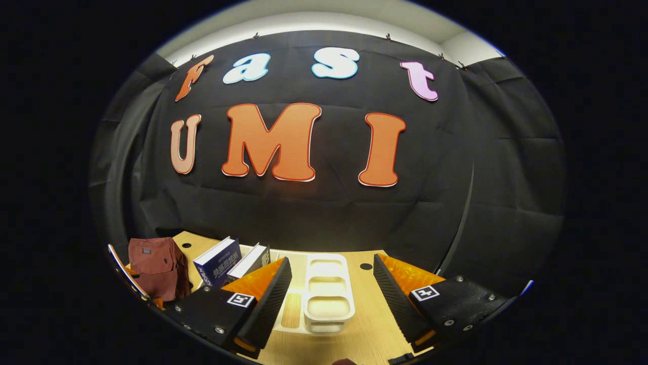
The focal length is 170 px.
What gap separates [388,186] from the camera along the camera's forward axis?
0.563m

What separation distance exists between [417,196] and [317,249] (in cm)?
49.7

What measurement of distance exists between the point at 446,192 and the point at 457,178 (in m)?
0.103

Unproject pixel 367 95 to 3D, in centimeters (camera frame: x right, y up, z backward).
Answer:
(15.3, 37.5, -48.6)

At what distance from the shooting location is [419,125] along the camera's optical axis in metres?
0.513

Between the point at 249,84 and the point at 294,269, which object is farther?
the point at 249,84

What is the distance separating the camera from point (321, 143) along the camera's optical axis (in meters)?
0.517

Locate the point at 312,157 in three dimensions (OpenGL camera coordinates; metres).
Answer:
(-0.041, 0.109, -0.527)

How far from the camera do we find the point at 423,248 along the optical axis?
2.151ft

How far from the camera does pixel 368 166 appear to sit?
539mm

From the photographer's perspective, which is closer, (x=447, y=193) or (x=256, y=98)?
(x=256, y=98)

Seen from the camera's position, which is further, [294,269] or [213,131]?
[213,131]

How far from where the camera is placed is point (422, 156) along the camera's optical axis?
543mm

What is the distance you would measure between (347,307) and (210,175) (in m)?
0.671

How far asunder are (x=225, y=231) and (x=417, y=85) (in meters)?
1.125

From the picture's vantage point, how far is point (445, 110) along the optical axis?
500 mm

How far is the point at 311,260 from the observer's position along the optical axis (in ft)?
1.172

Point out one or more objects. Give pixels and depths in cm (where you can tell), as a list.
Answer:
- blue book (218,261): 24.3 cm
- bookshelf (327,293): 25.8 cm
- black cloth wall (314,213): 58.8 cm
- schoolbag (154,268)
